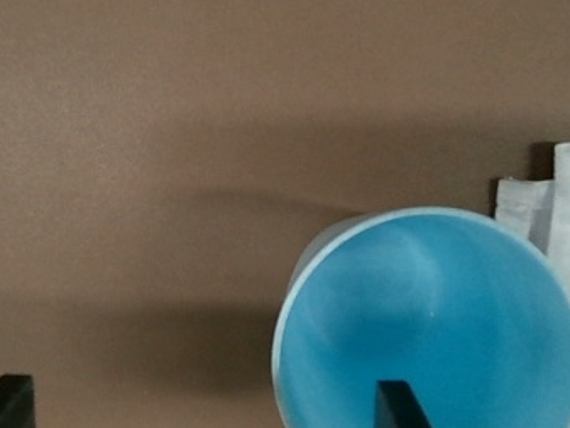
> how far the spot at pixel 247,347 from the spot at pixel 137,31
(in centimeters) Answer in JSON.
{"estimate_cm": 12.3}
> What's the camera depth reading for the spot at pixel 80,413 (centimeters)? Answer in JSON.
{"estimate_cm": 24.3}
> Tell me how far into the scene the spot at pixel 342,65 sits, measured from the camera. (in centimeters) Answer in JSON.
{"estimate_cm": 23.8}
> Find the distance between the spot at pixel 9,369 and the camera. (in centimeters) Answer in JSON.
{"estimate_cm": 24.0}
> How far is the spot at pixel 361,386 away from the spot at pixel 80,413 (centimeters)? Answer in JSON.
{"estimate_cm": 10.3}
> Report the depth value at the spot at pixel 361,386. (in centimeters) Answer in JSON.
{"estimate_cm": 22.9}
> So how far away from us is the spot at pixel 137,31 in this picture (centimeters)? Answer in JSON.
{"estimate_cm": 23.2}
